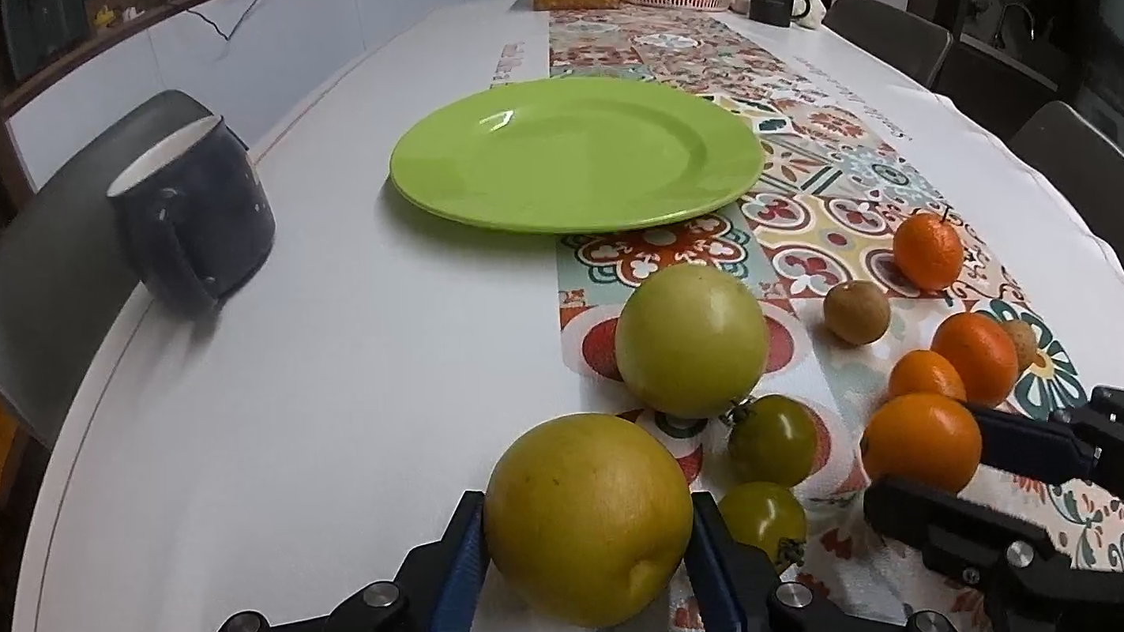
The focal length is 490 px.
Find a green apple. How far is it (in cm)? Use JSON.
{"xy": [691, 339], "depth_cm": 13.4}
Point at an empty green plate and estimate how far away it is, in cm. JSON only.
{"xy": [577, 156], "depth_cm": 26.9}
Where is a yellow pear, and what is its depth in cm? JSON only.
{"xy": [588, 519], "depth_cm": 9.1}
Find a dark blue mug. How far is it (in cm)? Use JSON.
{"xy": [189, 223], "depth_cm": 16.7}
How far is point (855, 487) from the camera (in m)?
0.14
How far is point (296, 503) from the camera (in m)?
0.14
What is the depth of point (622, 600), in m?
0.09
